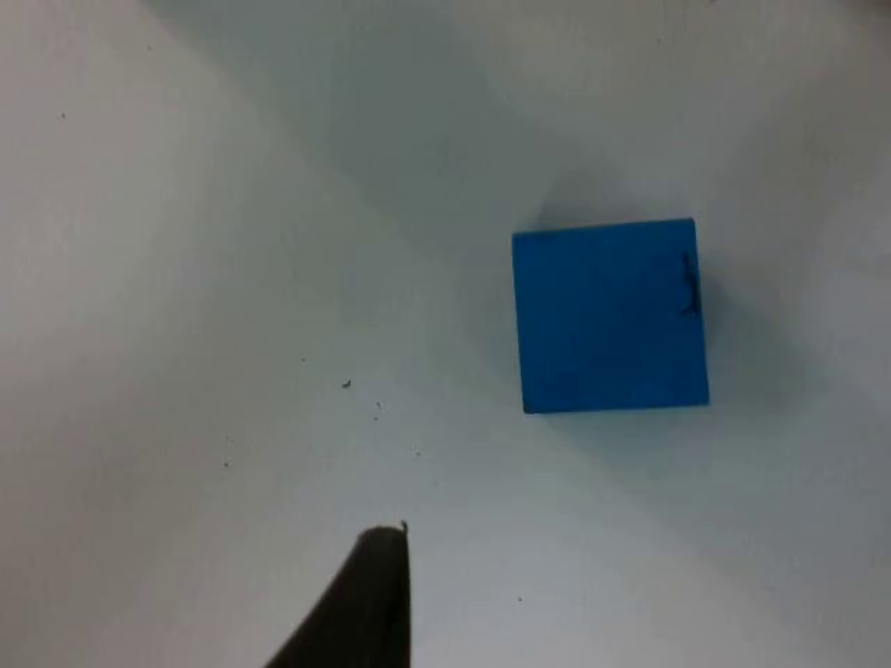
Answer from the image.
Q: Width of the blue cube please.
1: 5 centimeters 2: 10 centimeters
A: 1: 5 centimeters
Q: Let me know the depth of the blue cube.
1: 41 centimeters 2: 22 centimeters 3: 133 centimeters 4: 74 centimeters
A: 2: 22 centimeters
